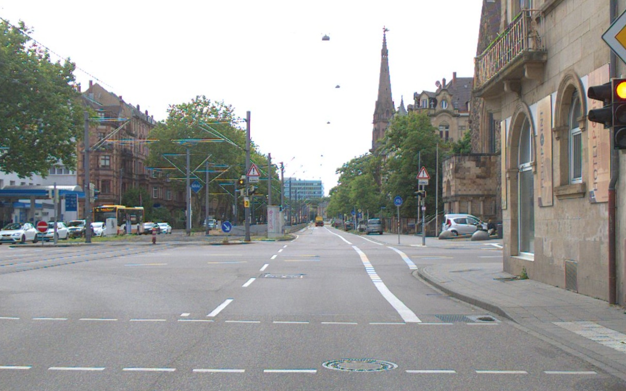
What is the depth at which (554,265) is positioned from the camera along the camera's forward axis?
17.1 metres

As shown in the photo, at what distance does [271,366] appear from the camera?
832 cm

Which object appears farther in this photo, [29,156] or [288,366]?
[29,156]

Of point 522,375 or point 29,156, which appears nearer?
point 522,375

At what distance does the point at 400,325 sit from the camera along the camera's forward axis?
11807mm

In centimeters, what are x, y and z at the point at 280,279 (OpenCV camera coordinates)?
(-85, 207, 2147)

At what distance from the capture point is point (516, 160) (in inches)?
826

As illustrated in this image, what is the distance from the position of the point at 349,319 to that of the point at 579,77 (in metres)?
6.56

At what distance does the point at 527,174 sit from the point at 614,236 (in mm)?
7696

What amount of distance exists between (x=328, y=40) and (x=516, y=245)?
18.6 metres

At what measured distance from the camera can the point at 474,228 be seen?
63.8m

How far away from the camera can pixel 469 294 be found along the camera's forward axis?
16448 millimetres

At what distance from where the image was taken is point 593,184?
1463 cm

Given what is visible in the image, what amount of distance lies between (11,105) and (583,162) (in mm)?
67101

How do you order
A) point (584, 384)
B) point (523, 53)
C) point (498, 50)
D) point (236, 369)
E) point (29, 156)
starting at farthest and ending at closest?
point (29, 156) → point (498, 50) → point (523, 53) → point (236, 369) → point (584, 384)

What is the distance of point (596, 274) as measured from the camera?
1449 centimetres

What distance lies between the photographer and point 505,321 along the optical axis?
40.2 ft

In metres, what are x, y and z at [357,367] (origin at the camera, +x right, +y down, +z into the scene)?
(0.45, 1.64, 8.28)

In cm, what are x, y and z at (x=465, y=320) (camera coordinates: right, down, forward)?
(229, 179, 1235)

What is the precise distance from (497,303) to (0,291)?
9.73m

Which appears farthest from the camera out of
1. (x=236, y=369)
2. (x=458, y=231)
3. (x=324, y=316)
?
(x=458, y=231)

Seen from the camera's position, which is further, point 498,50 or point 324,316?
point 498,50

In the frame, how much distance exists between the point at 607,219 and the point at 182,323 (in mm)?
7324
